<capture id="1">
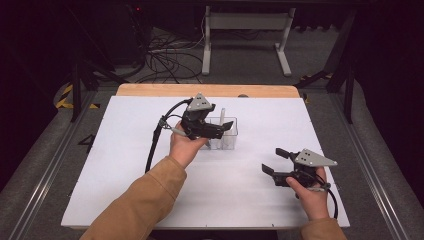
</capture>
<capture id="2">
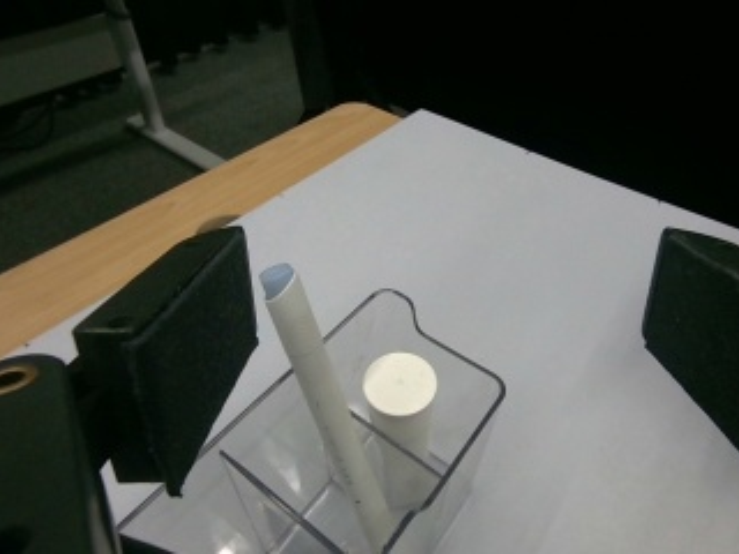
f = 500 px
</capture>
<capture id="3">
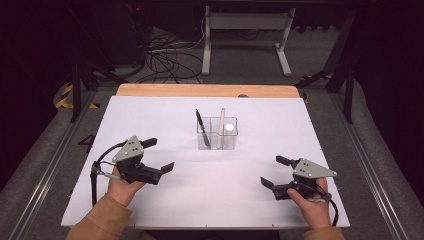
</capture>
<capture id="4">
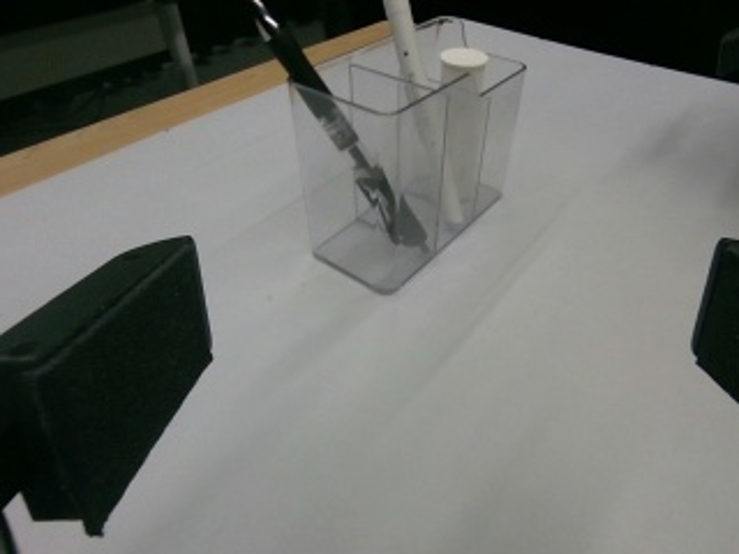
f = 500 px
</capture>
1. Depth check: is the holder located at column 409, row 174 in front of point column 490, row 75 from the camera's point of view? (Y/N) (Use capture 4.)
Y.
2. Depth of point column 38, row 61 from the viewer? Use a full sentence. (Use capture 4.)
From where the picture was taken, point column 38, row 61 is about 60.0 inches away.
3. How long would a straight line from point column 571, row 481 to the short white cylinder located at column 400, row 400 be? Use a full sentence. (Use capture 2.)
The distance separating point column 571, row 481 and the short white cylinder located at column 400, row 400 is roughly 4.9 inches.
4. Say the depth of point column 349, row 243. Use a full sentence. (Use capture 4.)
The estimated depth of point column 349, row 243 from the camera is 10.5 inches.
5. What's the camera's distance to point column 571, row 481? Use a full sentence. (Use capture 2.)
The range from the camera to point column 571, row 481 is 9.6 inches.
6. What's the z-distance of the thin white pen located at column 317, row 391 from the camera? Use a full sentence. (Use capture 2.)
The camera depth at the thin white pen located at column 317, row 391 is 6.5 inches.
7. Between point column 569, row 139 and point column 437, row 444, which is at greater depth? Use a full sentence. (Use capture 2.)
In terms of distance to the camera, between point column 569, row 139 and point column 437, row 444 the larger belongs to point column 569, row 139.
